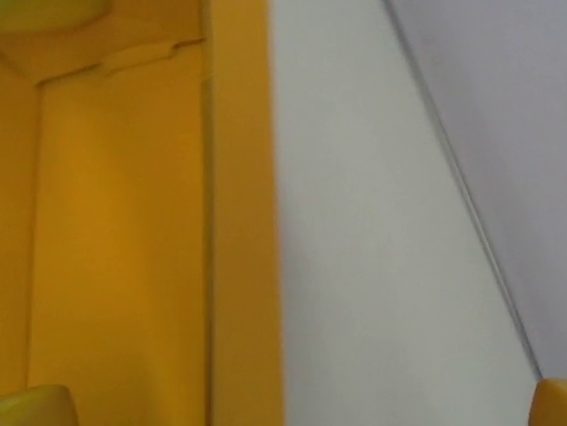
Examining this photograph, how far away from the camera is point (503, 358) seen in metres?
0.503

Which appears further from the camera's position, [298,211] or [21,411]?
[298,211]

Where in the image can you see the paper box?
(138, 229)

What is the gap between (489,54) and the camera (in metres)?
0.532

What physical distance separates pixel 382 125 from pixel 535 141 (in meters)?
0.165

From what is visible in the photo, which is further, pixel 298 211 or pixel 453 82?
pixel 453 82

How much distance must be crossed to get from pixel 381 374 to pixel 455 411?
0.095 meters

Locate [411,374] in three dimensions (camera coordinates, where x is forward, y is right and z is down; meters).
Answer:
(0.416, 0.106, 0.133)

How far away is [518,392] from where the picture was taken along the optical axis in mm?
502

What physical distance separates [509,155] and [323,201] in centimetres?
25.2

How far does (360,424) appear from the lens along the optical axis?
1.207 ft

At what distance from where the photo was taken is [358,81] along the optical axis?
48.6 cm

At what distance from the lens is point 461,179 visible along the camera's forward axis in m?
0.549

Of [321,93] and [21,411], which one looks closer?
[21,411]

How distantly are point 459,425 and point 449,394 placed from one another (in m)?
0.028

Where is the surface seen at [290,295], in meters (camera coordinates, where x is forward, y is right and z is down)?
(0.363, 0.005, 0.058)

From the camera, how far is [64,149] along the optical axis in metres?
0.156

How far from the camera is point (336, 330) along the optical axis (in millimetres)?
379
